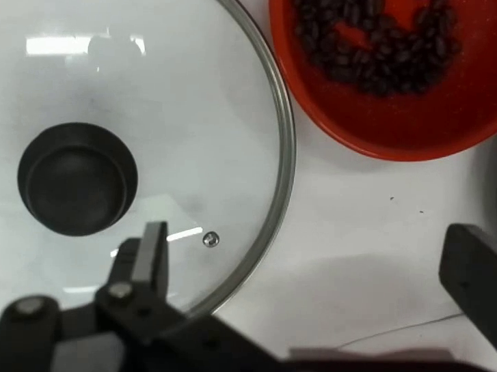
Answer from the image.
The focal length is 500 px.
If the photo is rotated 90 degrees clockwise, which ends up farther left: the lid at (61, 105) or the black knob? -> The black knob.
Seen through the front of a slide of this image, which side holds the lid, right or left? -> Left.
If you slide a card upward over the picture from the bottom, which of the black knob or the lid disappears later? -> The lid.
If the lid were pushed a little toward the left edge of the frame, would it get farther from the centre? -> Yes.
